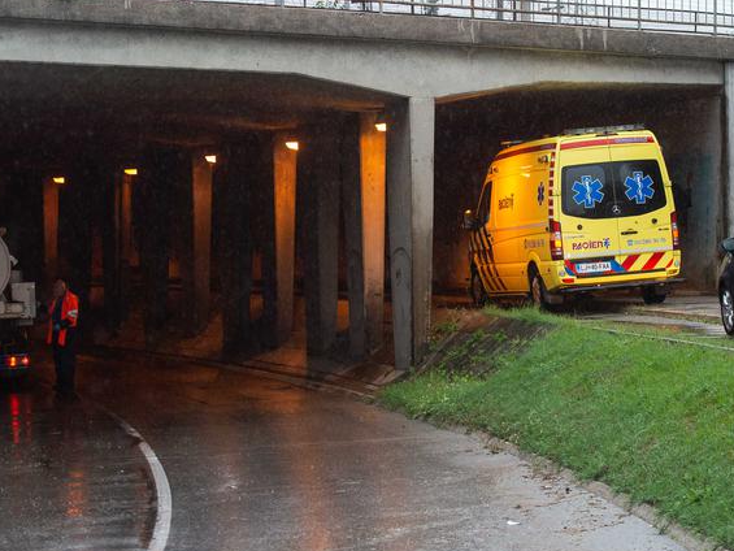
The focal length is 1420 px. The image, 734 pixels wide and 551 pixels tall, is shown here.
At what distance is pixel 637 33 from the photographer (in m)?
24.6

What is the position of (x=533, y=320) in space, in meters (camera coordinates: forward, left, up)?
(20.65, -2.42, -0.65)

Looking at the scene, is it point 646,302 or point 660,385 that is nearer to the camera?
point 660,385

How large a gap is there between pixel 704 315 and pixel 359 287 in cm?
700

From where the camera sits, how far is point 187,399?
2361cm

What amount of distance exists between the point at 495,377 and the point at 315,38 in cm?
603

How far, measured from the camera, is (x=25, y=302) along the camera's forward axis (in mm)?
25846

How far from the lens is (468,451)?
15.5m

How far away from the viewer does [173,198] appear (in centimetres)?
3709

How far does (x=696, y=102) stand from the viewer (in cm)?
2671

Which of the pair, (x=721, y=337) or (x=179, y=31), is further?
(x=179, y=31)

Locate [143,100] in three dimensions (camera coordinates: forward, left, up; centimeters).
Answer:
(2427, 382, 299)

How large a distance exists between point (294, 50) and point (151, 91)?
305cm

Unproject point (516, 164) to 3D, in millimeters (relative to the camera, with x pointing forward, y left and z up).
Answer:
(24348, -2567, 1909)

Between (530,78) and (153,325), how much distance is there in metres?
16.4

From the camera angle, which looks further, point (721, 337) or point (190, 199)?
point (190, 199)

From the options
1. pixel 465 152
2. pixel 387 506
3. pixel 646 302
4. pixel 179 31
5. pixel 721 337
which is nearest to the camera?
pixel 387 506

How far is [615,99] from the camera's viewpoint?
1068 inches

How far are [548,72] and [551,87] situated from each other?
650 millimetres

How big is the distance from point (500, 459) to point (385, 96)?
9.19 m

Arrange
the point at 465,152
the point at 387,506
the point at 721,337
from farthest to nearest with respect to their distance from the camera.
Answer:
the point at 465,152 > the point at 721,337 > the point at 387,506

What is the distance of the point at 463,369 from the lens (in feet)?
68.4

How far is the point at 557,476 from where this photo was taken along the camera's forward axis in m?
13.0
